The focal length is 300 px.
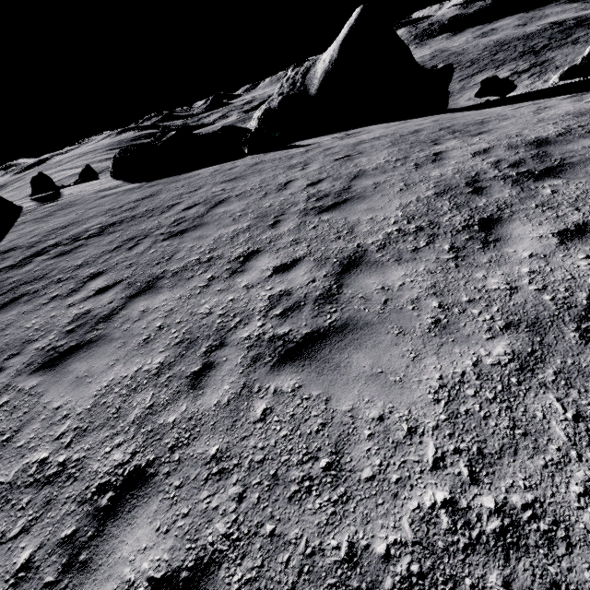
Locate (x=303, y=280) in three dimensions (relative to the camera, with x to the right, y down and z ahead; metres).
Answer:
(0.14, -0.23, 4.71)

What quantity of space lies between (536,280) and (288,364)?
309cm

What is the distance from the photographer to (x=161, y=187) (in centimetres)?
1300

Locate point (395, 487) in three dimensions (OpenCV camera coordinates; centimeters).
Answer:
(76, 147, 225)

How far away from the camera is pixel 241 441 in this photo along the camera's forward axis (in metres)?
2.87

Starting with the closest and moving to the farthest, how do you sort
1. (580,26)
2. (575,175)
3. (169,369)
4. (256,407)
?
(256,407) < (169,369) < (575,175) < (580,26)

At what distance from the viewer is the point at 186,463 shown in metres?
2.84

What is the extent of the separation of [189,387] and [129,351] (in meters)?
1.51

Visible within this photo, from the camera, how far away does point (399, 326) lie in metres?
3.46

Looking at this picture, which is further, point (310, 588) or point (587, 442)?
point (587, 442)

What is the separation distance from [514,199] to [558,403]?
157 inches

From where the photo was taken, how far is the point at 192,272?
19.6ft

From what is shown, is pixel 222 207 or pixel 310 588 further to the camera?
pixel 222 207

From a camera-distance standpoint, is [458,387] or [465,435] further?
[458,387]

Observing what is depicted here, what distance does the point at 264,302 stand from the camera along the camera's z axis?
178 inches

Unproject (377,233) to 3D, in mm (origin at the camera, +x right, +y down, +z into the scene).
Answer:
(1469, -1092, 5254)

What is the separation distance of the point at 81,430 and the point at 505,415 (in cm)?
444

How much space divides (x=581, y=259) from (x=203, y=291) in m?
5.37

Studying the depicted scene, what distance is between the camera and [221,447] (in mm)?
2873

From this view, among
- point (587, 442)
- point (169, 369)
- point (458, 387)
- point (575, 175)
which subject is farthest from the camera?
point (575, 175)

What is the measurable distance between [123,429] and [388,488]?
9.45 ft

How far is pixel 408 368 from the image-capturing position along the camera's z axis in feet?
9.86

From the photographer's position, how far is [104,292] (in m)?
6.25
